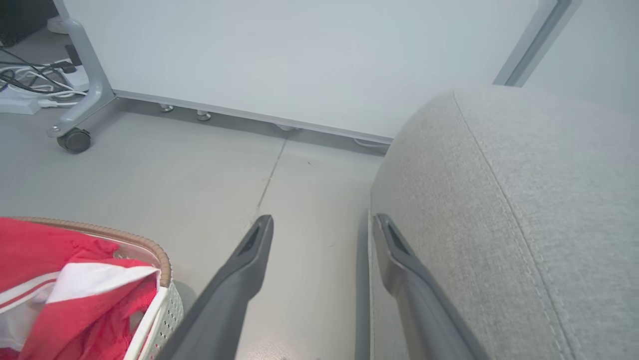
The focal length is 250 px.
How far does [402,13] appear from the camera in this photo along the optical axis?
0.46m

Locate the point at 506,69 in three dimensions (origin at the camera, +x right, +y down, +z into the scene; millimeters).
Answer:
(403, -233, 515)

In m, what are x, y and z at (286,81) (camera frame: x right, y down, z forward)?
(-0.072, -0.229, 0.582)

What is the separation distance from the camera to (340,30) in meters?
0.49

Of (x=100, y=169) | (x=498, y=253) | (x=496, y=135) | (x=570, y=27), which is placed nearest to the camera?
(x=498, y=253)

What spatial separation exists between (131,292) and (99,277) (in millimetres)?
36

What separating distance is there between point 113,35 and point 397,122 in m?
0.69

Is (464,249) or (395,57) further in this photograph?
(395,57)

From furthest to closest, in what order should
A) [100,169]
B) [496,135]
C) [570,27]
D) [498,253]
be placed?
[100,169]
[570,27]
[496,135]
[498,253]

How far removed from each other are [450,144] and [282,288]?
1.127 ft

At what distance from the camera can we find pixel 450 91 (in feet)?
1.01

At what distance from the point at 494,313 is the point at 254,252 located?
0.14 meters

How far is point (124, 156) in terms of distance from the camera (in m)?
0.58

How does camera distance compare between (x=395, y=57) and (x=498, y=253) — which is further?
(x=395, y=57)

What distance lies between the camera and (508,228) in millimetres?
156

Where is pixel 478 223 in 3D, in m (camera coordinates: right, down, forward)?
(0.113, 0.032, 0.173)

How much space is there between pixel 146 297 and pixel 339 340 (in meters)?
0.28

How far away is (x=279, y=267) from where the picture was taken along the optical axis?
1.468 ft

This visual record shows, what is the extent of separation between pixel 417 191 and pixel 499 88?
0.17 meters

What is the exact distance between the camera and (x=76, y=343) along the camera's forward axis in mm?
225

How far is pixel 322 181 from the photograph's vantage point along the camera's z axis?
1.981ft

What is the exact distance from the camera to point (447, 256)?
0.604 ft
